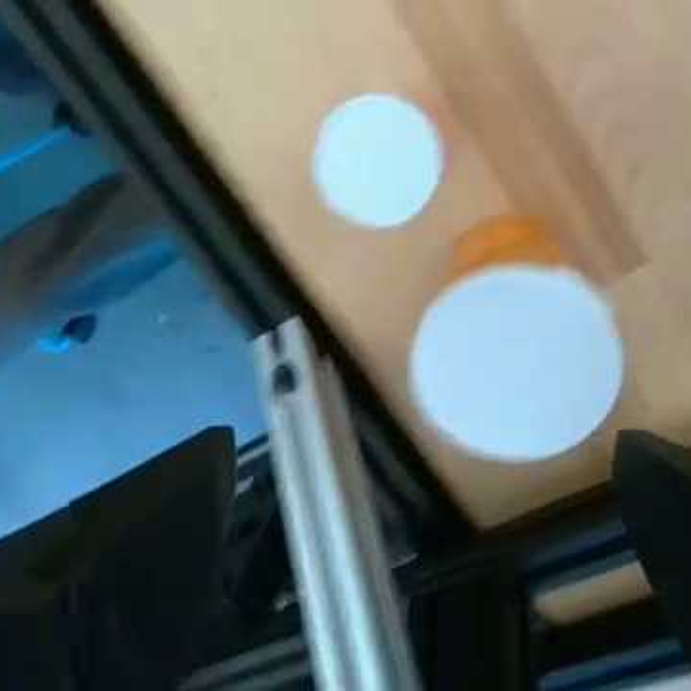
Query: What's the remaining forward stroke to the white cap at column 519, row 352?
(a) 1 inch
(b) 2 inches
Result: (a) 1 inch
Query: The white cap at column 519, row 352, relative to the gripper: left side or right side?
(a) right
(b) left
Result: (a) right
